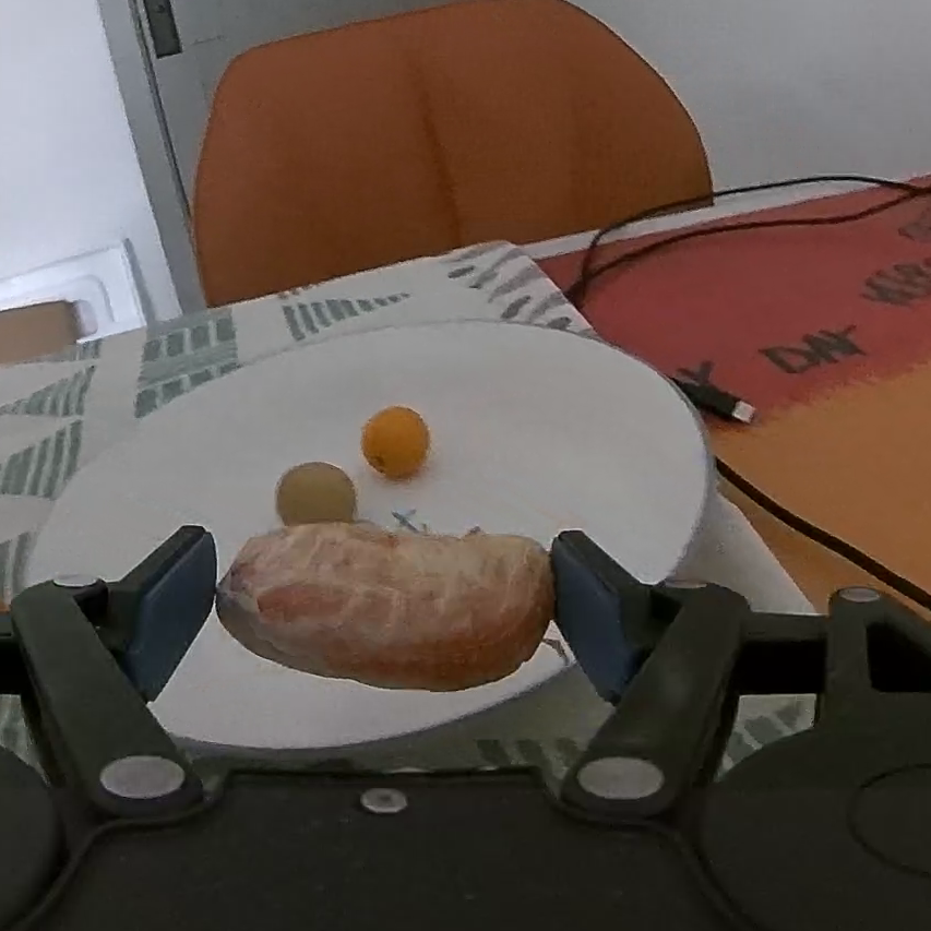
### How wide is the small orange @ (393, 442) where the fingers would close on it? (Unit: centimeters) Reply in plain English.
A gripper closing on the small orange @ (393, 442) needs an opening of about 2.4 centimeters.

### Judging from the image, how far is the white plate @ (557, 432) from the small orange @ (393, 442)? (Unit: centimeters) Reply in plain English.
The distance of the white plate @ (557, 432) from the small orange @ (393, 442) is about 5.7 centimeters.

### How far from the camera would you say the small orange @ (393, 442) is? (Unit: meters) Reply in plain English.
The depth of the small orange @ (393, 442) is 0.287 meters.

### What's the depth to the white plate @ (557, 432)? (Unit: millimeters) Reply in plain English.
The white plate @ (557, 432) lies at roughly 272 millimeters from the camera.

